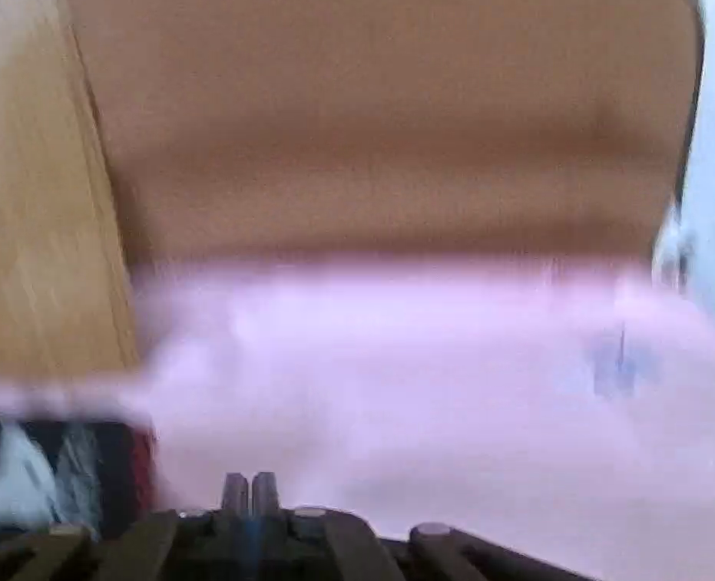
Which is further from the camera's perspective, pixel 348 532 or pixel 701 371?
pixel 701 371

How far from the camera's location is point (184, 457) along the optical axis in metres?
0.241

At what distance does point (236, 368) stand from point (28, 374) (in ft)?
0.363

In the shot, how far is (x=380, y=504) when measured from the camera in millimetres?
218

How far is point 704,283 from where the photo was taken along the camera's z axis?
30.8 centimetres

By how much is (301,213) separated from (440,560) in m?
0.184

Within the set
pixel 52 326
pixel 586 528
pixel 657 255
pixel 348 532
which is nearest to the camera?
pixel 348 532

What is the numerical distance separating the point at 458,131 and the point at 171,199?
0.124 meters

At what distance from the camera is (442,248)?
0.871 ft

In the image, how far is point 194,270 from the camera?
0.246 metres

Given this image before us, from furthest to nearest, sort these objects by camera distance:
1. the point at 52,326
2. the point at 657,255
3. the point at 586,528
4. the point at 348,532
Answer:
the point at 657,255
the point at 52,326
the point at 586,528
the point at 348,532

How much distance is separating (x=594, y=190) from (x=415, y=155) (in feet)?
0.320

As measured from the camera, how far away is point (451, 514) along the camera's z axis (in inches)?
8.34

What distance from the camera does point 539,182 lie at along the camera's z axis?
25.7cm

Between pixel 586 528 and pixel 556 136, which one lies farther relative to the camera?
pixel 556 136

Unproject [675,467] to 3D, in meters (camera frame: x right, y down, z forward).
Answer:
(0.149, 0.074, 0.223)

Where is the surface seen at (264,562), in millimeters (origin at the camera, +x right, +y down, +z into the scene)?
(-14, 44, 84)

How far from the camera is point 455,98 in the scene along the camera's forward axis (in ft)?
0.746

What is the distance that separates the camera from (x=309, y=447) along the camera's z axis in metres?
0.242

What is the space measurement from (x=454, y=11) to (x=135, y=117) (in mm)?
133

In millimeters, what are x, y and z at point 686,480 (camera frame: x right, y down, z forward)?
(153, 78, 217)

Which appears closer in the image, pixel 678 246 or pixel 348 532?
pixel 348 532

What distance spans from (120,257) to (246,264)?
56 millimetres
